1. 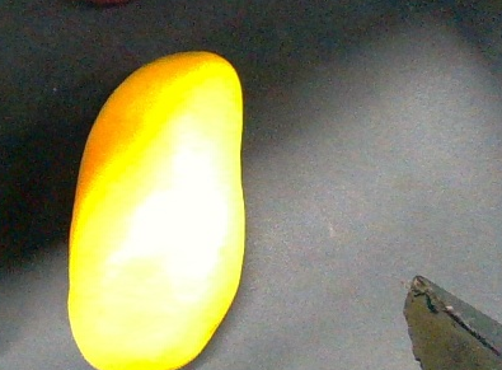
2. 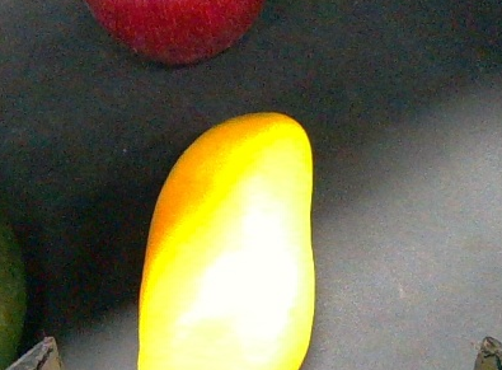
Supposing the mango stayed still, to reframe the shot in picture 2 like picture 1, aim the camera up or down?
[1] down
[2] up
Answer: 1
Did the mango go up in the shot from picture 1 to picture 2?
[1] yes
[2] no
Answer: 2
